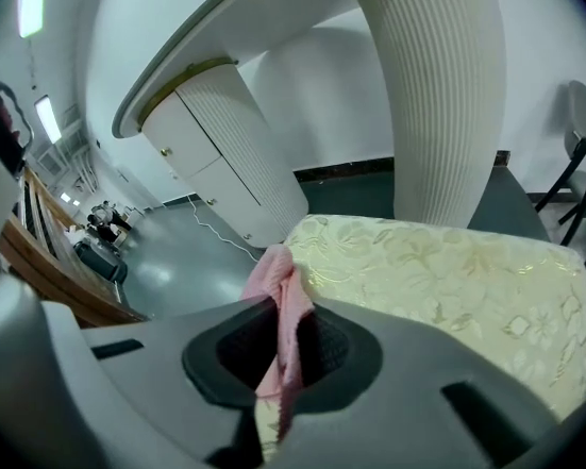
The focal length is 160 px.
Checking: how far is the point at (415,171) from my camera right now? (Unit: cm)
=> Approximately 32.9 cm
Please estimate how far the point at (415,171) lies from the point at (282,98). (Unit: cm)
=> Approximately 67.1 cm
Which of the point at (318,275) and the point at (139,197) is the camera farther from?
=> The point at (139,197)
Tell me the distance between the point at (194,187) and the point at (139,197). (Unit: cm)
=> Approximately 378.8 cm
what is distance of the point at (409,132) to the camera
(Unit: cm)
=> Approximately 26.6 cm
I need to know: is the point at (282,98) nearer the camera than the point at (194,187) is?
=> No
